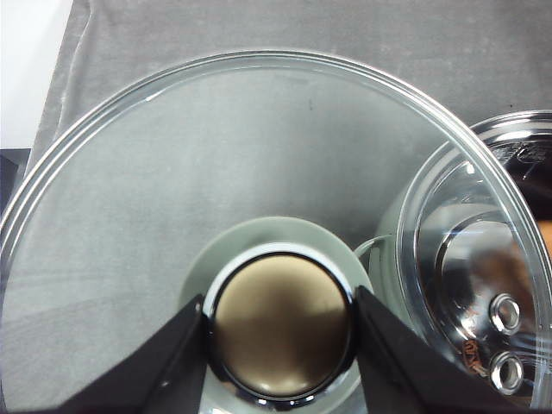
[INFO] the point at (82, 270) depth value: 18 inches
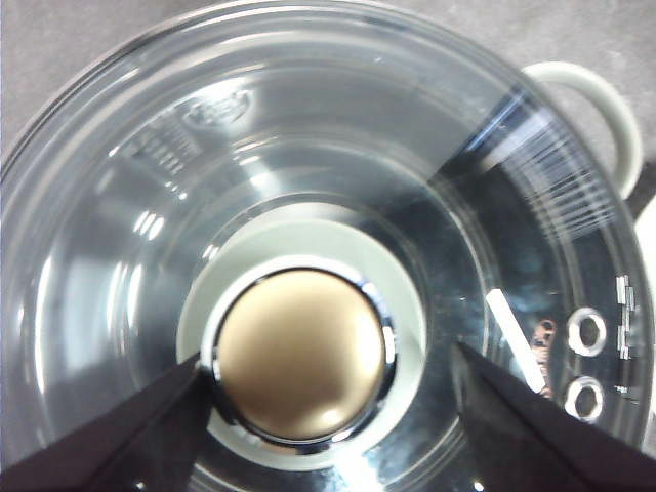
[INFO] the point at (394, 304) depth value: 5 inches
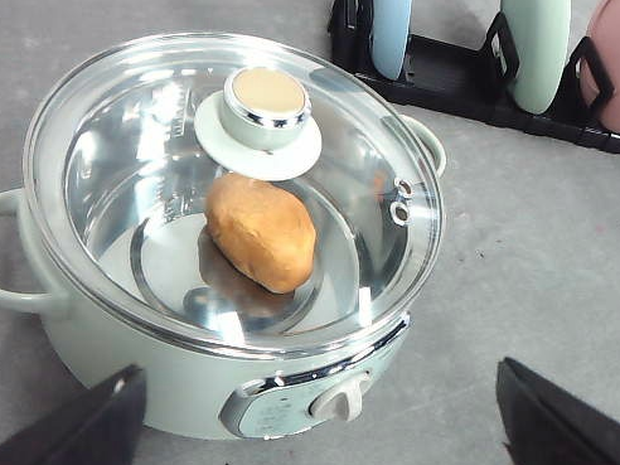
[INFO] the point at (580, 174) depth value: 26 inches
